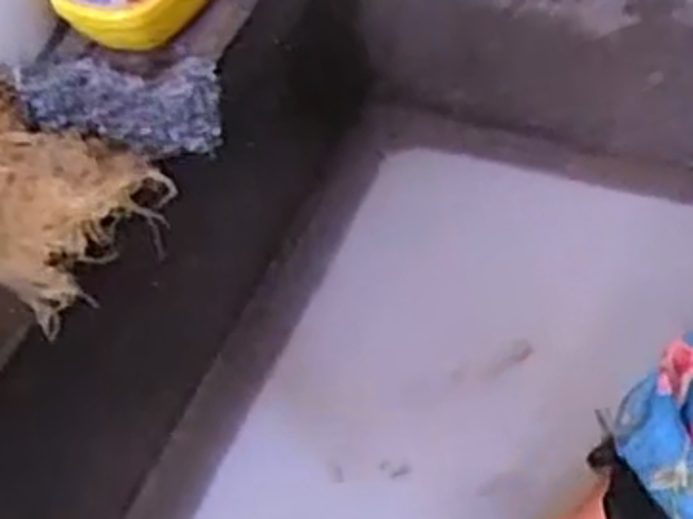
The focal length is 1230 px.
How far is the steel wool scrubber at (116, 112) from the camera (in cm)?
54.3
